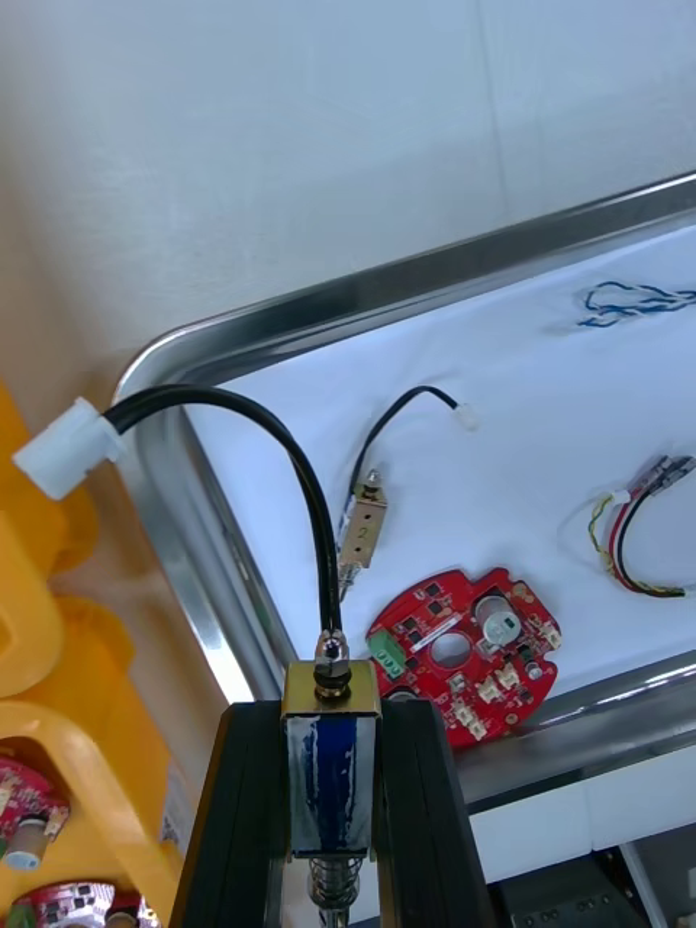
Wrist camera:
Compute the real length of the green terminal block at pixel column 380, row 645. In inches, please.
Roughly 0.8 inches
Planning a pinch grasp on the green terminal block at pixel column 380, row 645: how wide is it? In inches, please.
Roughly 0.5 inches
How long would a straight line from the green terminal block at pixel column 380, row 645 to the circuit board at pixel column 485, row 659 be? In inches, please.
Roughly 2.0 inches
